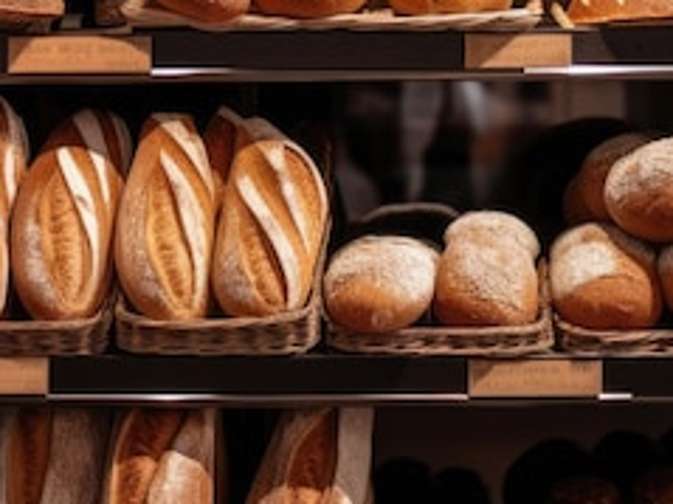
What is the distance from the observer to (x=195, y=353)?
2.69m

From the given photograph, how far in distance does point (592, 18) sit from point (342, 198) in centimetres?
72

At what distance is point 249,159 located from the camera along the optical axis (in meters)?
2.78

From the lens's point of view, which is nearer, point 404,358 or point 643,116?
point 404,358

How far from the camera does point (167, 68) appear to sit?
8.71 feet

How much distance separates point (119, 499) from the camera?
2.74 metres

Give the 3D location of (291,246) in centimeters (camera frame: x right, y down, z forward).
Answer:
(-7, -1, 271)

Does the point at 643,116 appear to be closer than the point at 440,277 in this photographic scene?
No

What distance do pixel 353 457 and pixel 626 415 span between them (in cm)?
78

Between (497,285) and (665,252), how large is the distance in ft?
0.95

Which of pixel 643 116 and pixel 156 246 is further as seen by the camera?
pixel 643 116

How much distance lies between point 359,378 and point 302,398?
0.31 feet

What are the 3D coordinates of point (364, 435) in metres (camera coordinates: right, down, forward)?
(0.05, 0.30, 2.84)

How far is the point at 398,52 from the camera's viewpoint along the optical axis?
8.73 ft

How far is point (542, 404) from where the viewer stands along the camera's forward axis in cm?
269

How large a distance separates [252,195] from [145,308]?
0.81 ft

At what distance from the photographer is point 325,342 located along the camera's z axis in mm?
2807

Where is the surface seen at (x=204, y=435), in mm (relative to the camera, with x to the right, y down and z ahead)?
(-214, 294, 2775)

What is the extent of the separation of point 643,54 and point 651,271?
36 centimetres

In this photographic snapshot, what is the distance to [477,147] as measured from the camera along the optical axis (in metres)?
3.27

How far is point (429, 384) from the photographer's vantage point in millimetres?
2691
